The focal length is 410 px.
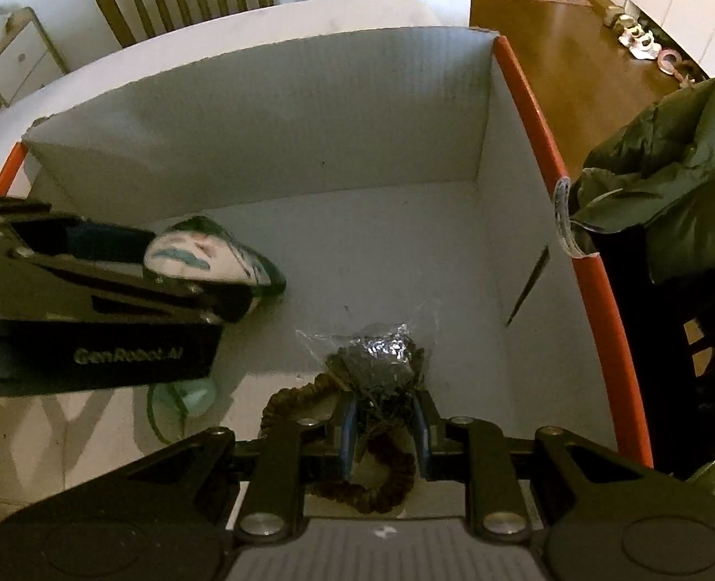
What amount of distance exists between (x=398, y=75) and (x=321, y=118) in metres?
0.046

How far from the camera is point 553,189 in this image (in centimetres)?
12.0

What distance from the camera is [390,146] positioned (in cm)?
22.1

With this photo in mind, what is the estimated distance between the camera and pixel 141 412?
0.205 m

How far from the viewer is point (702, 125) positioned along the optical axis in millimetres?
339

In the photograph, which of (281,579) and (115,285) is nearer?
(281,579)

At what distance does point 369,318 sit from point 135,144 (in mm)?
167

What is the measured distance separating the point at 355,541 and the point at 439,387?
0.496 ft

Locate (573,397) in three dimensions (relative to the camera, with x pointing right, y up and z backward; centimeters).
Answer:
(6.9, -3.4, -11.7)

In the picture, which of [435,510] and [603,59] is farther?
[603,59]

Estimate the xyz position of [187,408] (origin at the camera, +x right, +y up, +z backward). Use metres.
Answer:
(-0.084, -0.056, -0.184)

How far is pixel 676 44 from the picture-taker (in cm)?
129.1

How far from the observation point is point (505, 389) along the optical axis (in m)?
0.191

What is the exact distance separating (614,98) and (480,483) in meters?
1.836

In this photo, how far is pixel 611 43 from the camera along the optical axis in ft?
4.981

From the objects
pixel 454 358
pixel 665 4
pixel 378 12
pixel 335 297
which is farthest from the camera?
pixel 665 4

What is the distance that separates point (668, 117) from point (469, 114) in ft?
1.377

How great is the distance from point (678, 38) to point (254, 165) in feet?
7.112

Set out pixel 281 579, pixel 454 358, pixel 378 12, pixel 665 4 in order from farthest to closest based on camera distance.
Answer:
pixel 665 4 > pixel 378 12 > pixel 454 358 > pixel 281 579

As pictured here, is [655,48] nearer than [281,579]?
No

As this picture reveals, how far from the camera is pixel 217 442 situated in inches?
3.28

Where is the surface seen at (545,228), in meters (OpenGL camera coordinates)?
(0.065, 0.022, -0.133)

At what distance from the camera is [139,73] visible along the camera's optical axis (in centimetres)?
37.3
